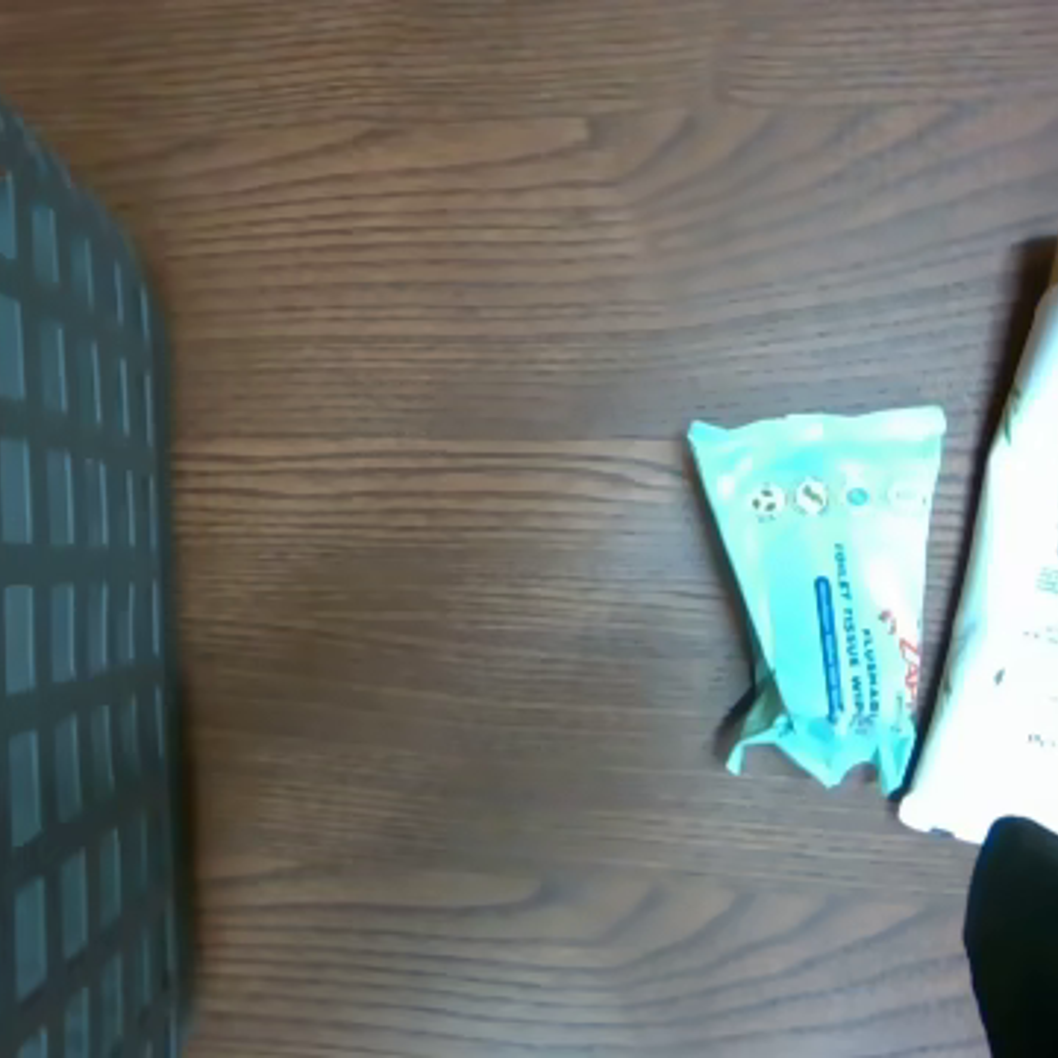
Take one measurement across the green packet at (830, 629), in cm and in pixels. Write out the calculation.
Actual span ≈ 12.1 cm
Edges: (816, 417), (840, 780)
Span in pixels = √((840 − 816)² + (780 − 417)²) = 364 px
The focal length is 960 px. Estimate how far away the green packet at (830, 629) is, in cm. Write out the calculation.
Depth = focal length × actual span ÷ span in pixels = 960 × 12.1 ÷ 364 = 31.9 cm
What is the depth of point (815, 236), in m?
0.345
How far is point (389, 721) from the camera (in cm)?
36.4
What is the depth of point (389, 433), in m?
0.367
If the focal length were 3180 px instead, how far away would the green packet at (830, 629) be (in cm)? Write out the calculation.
Depth = focal length × actual span ÷ span in pixels = 3180 × 12.1 ÷ 364 = 105.7 cm
